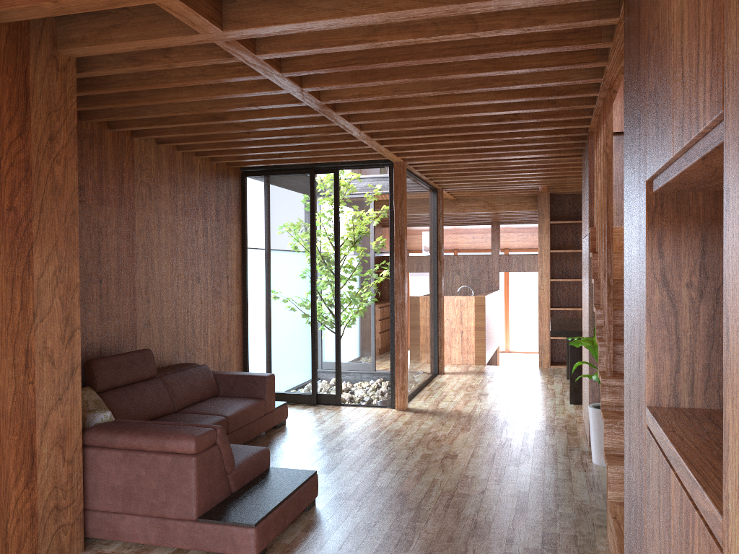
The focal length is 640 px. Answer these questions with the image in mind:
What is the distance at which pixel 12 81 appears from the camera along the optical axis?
2.61 meters

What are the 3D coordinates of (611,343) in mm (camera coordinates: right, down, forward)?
(1286, 350, 3551)

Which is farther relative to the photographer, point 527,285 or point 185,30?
point 527,285

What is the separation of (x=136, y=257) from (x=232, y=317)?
1.57 meters

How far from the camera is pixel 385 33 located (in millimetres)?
2767

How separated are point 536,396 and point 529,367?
1.93 m

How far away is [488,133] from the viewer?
4645 mm

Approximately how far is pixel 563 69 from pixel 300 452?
10.1ft

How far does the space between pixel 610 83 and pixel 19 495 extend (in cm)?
343

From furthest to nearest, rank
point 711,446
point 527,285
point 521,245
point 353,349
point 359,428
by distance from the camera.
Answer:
point 527,285
point 521,245
point 353,349
point 359,428
point 711,446

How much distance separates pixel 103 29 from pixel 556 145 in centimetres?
365

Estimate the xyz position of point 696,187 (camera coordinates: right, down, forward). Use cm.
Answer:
(84, -25, 169)

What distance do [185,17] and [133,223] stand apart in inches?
99.2

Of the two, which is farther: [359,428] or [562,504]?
[359,428]

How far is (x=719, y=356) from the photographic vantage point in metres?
1.78

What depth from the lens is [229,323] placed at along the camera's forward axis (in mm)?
6094

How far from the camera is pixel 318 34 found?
285 cm

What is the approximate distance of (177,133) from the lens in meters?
4.61

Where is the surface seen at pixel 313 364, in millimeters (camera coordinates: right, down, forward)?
(-639, 808, 6156)

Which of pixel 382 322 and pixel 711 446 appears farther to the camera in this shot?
pixel 382 322

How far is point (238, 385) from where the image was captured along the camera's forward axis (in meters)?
5.11

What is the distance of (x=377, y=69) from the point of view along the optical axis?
3.35 metres

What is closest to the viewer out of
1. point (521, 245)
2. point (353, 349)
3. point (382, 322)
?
point (353, 349)
